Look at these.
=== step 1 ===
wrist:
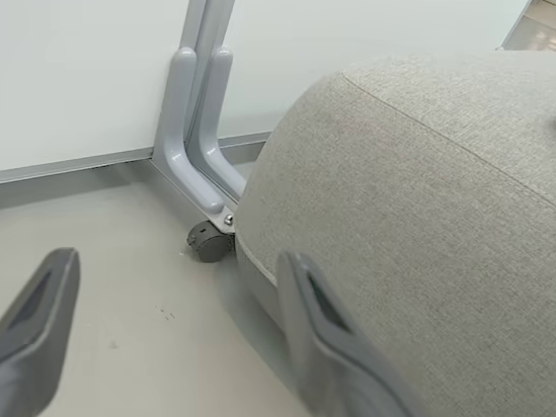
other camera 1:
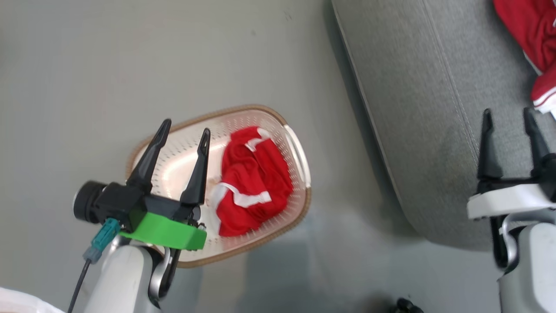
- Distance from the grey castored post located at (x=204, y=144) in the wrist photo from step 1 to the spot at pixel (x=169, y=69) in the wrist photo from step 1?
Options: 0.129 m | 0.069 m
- 0.129 m
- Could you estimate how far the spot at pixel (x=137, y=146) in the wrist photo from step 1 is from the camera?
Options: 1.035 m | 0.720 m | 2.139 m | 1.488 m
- 0.720 m
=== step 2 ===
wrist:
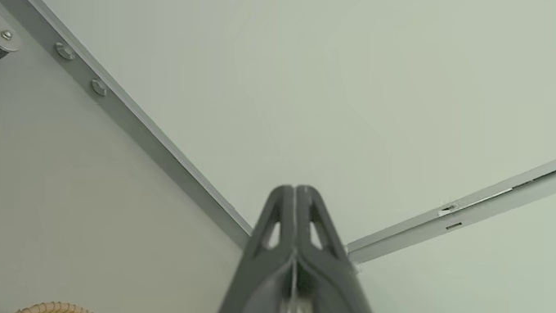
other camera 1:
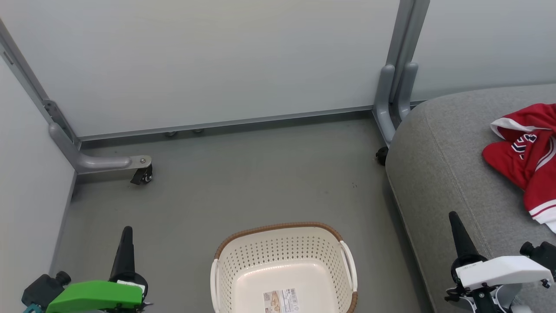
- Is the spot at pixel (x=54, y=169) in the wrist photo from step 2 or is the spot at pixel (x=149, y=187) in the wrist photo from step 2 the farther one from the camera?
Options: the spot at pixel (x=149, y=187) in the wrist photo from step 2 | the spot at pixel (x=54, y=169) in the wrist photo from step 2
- the spot at pixel (x=149, y=187) in the wrist photo from step 2
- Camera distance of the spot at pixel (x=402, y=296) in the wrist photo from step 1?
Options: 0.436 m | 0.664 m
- 0.436 m
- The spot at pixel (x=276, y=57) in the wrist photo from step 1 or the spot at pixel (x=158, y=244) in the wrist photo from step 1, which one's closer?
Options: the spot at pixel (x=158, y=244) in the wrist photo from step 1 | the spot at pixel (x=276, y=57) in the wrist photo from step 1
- the spot at pixel (x=158, y=244) in the wrist photo from step 1
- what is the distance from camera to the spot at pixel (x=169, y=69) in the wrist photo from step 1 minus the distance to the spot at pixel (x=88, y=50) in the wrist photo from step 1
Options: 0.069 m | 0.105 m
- 0.105 m
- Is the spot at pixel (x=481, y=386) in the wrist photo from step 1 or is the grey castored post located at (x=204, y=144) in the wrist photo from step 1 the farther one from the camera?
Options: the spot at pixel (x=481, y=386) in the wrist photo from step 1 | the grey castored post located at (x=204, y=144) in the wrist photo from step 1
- the grey castored post located at (x=204, y=144) in the wrist photo from step 1
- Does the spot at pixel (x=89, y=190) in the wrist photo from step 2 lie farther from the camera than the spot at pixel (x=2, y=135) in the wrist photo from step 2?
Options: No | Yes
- Yes
